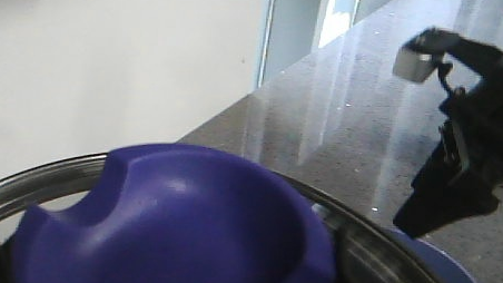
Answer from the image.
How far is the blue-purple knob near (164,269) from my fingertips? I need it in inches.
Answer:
0.4 in
